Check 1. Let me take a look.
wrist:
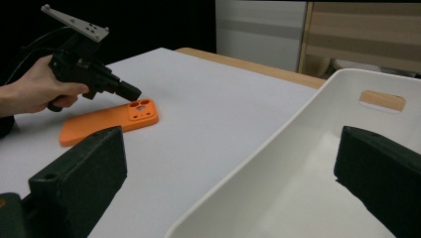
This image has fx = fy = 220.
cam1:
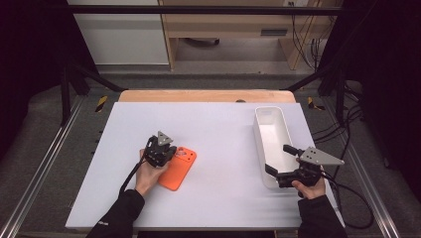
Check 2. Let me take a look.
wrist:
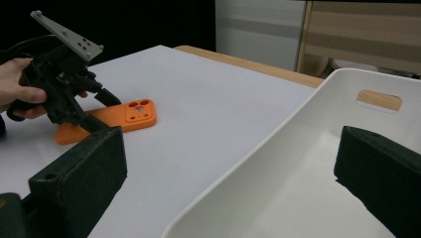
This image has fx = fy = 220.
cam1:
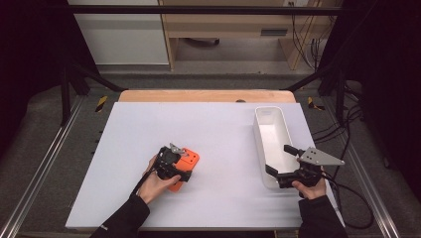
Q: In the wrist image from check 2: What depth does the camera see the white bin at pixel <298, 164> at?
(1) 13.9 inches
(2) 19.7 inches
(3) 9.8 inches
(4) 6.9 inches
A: (3)
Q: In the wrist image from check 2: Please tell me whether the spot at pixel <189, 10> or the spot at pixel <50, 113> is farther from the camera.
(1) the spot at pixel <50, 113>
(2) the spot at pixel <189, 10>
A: (2)
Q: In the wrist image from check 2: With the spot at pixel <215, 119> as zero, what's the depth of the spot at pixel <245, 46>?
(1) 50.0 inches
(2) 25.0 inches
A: (1)
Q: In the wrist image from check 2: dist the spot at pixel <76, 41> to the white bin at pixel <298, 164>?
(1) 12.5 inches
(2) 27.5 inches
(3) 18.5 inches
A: (1)
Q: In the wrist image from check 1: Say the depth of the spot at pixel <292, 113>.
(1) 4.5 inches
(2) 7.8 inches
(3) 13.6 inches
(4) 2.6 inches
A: (3)
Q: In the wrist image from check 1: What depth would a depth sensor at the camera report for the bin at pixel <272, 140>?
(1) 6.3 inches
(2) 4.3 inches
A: (1)
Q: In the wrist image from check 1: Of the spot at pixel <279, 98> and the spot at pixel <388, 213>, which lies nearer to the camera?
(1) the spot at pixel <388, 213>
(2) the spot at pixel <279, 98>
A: (1)
